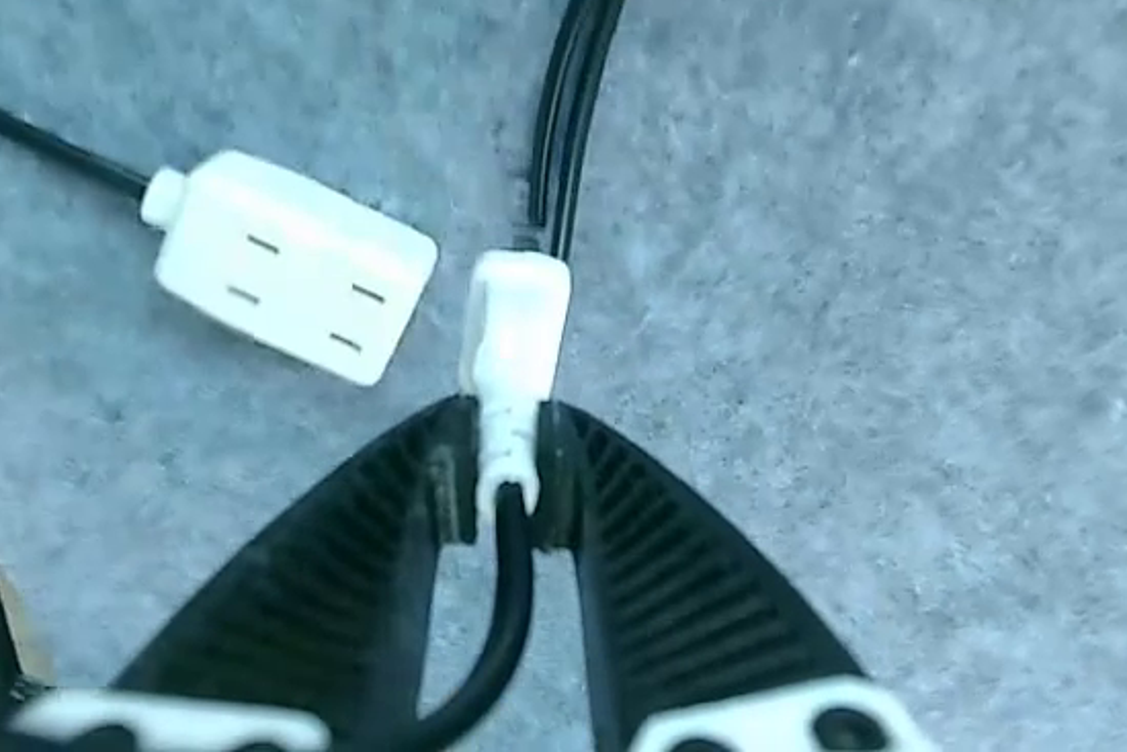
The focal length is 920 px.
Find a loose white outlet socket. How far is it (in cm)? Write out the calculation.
Pixel: (287, 267)
Opposite edges: (146, 194), (409, 319)
Apparent span = √((409 - 146)² + (319 - 194)²) = 291 px
Physical span ≈ 5.8 cm
Distance from the camera = focal length × physical span / apparent span = 920 × 5.8 / 291 = 18.3 cm
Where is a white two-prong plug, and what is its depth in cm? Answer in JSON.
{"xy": [513, 332], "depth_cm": 13.8}
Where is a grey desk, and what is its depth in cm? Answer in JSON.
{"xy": [959, 283], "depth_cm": 20.1}
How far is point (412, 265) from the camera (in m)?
0.185
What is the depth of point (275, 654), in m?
0.084
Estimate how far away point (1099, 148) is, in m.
0.191
